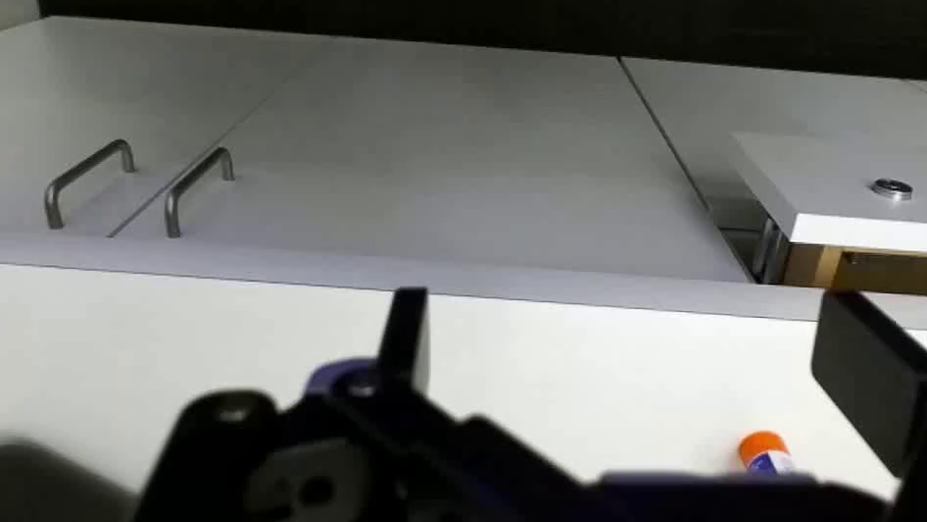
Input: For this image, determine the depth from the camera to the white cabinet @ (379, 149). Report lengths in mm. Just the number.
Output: 637
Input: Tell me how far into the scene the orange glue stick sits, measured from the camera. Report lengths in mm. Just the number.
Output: 414
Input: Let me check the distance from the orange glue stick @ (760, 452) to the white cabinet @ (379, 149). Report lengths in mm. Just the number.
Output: 392
